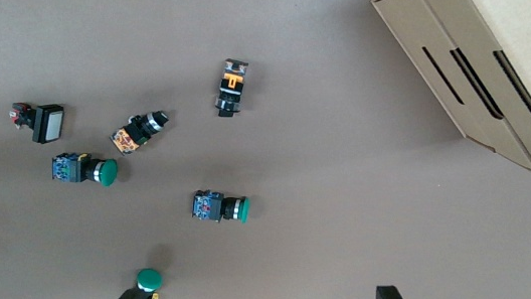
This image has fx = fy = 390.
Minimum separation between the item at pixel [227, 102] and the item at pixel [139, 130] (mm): 71
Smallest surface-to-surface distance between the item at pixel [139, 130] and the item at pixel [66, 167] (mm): 17
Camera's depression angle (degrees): 74
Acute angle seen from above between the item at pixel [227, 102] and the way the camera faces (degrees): 8
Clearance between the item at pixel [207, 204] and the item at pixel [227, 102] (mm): 114
